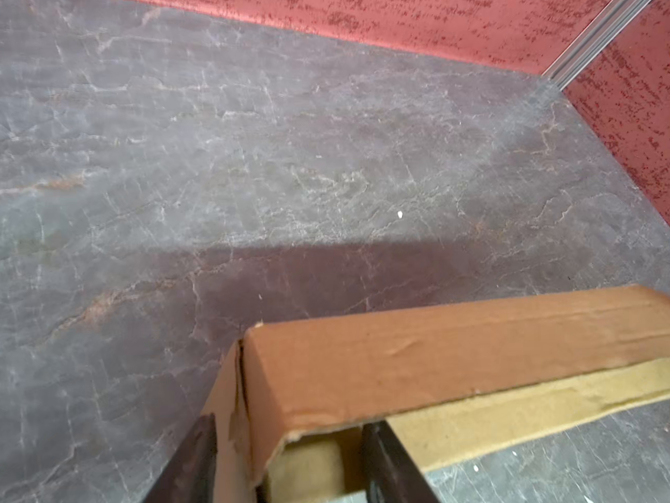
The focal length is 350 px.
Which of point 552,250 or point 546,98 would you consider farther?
point 546,98

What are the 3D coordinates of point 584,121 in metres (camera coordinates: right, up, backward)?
(0.410, 0.204, -0.636)

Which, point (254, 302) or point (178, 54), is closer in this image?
point (254, 302)

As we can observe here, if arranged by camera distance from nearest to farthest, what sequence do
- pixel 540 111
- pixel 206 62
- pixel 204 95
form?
pixel 204 95 → pixel 206 62 → pixel 540 111

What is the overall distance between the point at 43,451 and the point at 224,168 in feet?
0.723

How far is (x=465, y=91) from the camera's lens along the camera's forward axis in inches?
21.26

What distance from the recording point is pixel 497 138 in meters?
0.508

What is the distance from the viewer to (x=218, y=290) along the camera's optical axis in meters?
0.249

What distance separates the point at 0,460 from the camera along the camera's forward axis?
16.1 centimetres

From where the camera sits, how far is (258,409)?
0.083 meters

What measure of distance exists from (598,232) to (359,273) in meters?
0.356

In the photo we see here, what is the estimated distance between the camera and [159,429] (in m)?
0.196

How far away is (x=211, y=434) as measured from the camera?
0.086 m

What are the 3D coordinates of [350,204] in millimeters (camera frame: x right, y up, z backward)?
(13, 43, -341)

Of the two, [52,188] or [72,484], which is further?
[52,188]

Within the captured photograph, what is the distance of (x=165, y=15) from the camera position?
0.369 metres

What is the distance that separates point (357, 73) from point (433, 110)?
0.370 feet

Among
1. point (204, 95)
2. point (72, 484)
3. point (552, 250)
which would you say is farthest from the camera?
point (552, 250)

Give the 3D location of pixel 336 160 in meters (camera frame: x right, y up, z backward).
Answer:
(-0.001, 0.088, -0.363)

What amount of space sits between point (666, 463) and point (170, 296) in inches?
16.74

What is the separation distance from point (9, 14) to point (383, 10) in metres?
0.451

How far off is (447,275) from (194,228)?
23.2 cm

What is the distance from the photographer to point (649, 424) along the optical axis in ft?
1.166
